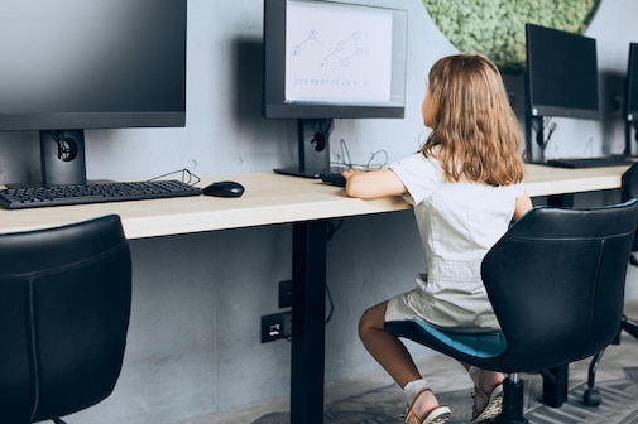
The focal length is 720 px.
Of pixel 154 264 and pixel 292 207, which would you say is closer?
pixel 292 207

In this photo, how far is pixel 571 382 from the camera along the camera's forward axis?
2763mm

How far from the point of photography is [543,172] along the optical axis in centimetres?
267

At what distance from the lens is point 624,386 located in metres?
2.74

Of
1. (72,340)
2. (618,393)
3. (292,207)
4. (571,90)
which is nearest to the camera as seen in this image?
(72,340)

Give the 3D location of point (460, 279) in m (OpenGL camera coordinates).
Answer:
(0.36, -0.17, -1.84)

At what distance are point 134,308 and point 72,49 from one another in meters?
0.81

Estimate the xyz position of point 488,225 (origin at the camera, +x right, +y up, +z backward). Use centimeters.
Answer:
(43, -3, -184)

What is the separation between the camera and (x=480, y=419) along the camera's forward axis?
2093mm

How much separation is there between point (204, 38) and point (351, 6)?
0.48 m

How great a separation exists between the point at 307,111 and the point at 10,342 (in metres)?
1.27

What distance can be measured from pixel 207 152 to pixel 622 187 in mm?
1464

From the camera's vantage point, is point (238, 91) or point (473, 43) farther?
point (473, 43)

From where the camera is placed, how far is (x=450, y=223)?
5.99ft

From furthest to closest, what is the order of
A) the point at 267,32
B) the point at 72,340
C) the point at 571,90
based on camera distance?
the point at 571,90
the point at 267,32
the point at 72,340

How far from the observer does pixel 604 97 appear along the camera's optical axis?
3.71 meters

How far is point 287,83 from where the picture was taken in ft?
7.13

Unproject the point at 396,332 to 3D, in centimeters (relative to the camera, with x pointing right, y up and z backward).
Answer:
(20, -32, -191)

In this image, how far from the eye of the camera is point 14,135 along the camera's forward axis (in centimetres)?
190

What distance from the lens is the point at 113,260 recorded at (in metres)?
1.27

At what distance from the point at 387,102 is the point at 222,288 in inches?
32.6

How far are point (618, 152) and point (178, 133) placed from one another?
2.62 m

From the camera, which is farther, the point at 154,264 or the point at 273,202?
the point at 154,264
